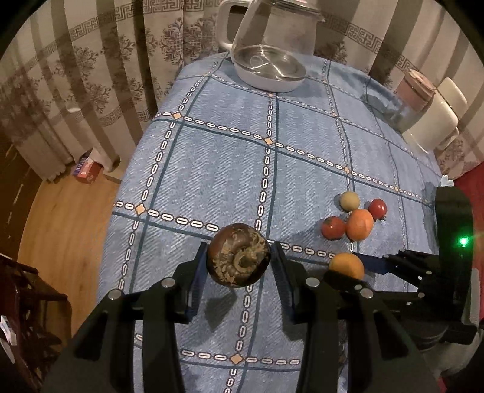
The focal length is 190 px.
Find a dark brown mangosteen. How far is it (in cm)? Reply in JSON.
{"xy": [238, 254], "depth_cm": 10.7}
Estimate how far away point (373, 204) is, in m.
0.214
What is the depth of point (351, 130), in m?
0.286
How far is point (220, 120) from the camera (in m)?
0.238
